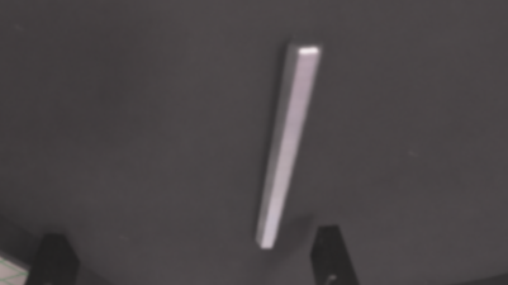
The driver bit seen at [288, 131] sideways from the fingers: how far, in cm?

Close to 2.3 cm right.

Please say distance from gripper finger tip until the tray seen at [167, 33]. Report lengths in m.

I'd put it at 0.066 m.

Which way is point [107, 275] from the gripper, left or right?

The answer is left.

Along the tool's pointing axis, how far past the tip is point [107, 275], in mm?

It's 9 mm.

